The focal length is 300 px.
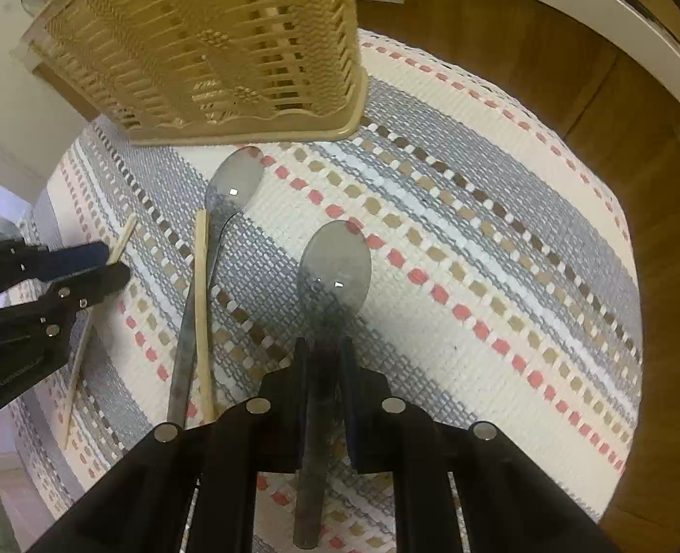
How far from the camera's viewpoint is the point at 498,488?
0.155ft

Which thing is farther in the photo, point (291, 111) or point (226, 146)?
point (226, 146)

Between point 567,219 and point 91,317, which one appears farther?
point 91,317

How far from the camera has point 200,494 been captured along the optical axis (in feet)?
0.147

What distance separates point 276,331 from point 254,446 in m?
0.073

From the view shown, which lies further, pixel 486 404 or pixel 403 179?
pixel 403 179

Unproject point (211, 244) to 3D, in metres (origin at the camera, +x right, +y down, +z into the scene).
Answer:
(-0.069, -0.017, 0.150)

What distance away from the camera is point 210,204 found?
0.156 meters

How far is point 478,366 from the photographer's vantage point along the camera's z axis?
0.121 meters

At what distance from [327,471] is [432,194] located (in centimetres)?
14.3

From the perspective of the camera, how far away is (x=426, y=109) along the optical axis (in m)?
0.155

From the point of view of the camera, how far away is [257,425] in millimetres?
70

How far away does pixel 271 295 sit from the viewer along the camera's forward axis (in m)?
0.139

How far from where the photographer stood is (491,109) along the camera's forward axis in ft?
0.496

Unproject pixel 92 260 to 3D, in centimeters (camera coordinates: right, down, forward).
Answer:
(-16.2, -1.1, 14.6)

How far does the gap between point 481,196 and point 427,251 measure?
44mm

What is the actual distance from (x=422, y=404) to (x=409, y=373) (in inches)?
0.62
